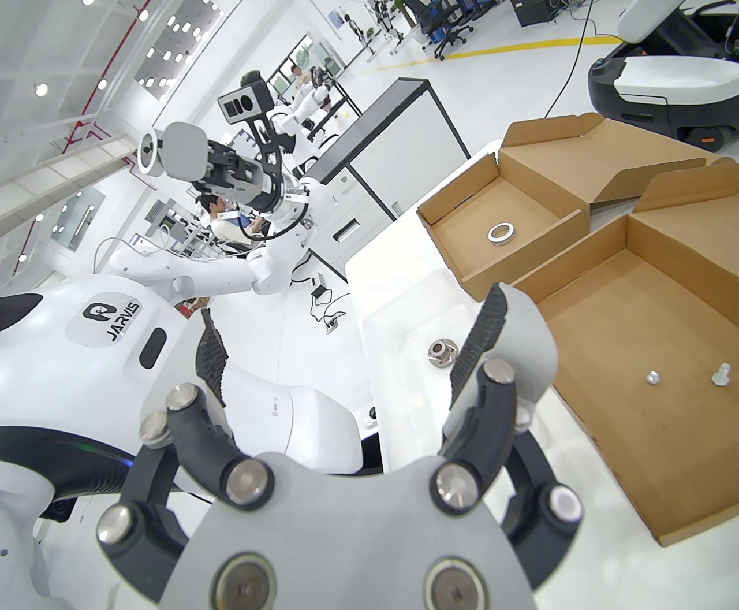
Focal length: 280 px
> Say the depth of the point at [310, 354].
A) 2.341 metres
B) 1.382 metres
A) 2.341 metres
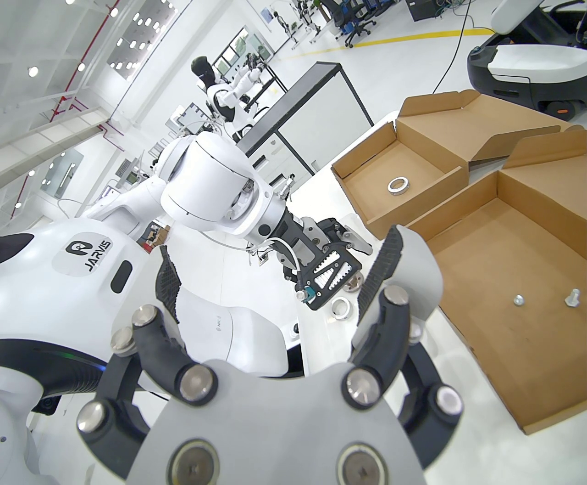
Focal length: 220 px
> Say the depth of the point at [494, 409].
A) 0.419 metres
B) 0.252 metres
B) 0.252 metres
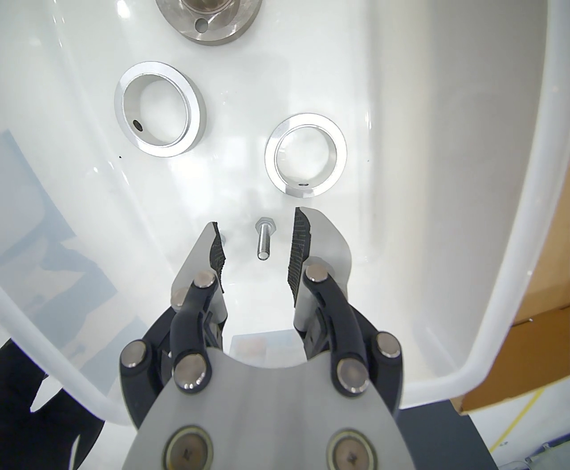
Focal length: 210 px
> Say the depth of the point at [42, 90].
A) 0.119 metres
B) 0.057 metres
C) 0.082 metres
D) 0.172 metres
A) 0.119 metres
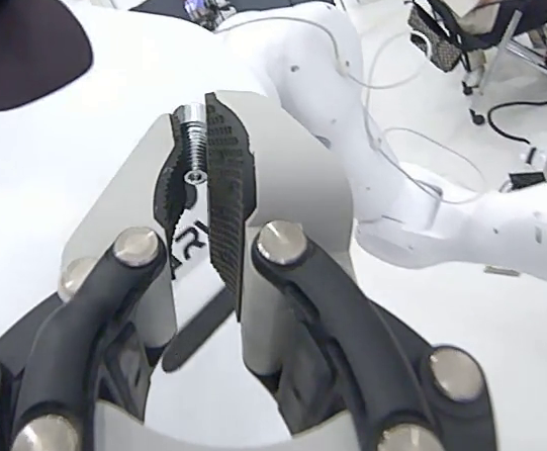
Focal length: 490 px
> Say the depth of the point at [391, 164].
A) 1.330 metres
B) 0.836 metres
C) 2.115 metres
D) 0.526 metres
D) 0.526 metres
